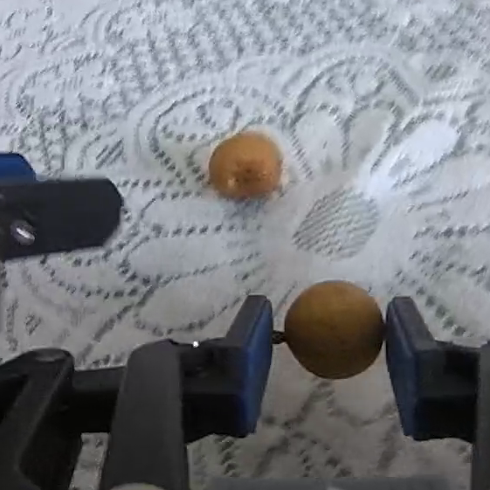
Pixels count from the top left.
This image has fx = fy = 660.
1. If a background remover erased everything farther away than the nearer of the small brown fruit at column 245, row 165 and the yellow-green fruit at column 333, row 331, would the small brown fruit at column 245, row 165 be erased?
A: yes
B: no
A
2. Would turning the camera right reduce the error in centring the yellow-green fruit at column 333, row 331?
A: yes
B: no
A
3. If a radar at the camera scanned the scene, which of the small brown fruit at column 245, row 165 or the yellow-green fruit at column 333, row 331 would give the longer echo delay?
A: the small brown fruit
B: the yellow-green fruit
A
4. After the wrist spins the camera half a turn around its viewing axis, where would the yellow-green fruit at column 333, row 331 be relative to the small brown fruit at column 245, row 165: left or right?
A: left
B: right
A
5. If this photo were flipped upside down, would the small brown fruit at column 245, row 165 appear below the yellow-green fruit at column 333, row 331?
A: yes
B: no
A
